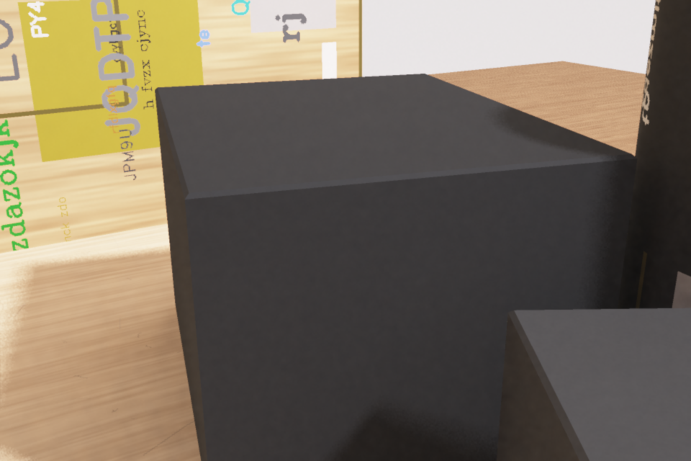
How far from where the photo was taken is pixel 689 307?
150 mm

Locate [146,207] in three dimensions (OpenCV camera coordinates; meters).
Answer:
(-0.104, -0.012, 0.389)

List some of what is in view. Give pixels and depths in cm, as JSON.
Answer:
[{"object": "box", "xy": [372, 258], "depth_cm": 13.6}]

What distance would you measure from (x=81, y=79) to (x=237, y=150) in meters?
0.236

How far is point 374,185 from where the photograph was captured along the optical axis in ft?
0.431

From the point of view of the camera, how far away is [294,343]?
138mm

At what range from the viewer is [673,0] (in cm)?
14.5

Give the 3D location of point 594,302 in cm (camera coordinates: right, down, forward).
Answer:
(5.1, 1.5, 15.4)

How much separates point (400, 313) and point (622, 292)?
0.063 meters

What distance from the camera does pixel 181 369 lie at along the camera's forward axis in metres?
0.209

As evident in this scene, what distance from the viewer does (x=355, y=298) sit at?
138 mm

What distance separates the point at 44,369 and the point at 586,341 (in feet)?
0.511

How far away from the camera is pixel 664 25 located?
0.149m

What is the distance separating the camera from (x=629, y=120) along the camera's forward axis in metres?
3.813

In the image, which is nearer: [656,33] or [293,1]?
[656,33]

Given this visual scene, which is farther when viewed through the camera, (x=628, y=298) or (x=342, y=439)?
(x=628, y=298)

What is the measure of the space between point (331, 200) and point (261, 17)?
0.927 feet
